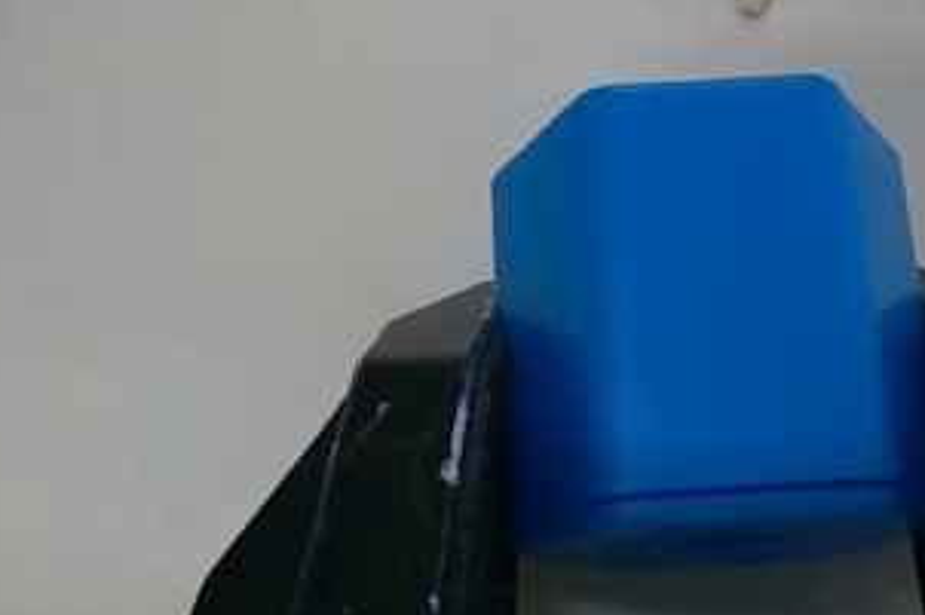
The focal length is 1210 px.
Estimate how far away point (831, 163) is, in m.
0.08
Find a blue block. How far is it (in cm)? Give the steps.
Pixel: (709, 313)
Endpoints: (503, 335), (924, 305)
Span in pixels = √((924 − 503)² + (335 − 305)²) = 422 px
Actual span ≈ 3.0 cm
Depth = focal length × actual span ÷ span in pixels = 1210 × 3.0 ÷ 422 = 8.6 cm
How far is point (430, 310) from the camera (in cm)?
9.2
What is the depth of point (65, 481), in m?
0.10
